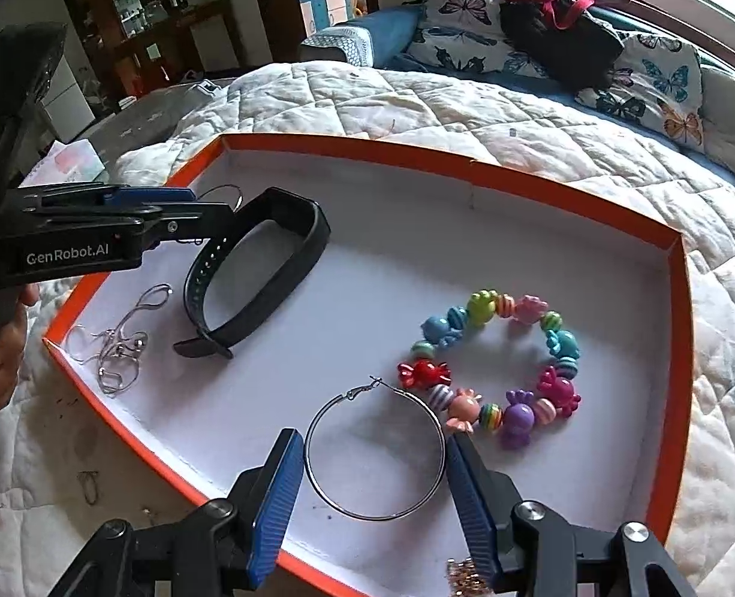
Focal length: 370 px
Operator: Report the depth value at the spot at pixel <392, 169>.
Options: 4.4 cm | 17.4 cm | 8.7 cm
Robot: 17.4 cm
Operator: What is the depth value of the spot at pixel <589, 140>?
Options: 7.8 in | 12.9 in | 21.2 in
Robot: 7.8 in
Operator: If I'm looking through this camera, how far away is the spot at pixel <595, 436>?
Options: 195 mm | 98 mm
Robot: 98 mm
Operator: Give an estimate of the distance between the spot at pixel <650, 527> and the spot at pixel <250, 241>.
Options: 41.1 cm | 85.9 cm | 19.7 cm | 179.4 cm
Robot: 19.7 cm
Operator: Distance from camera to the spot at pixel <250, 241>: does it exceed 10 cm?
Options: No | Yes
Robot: Yes
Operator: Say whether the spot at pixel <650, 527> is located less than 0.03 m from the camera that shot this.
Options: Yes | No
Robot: No
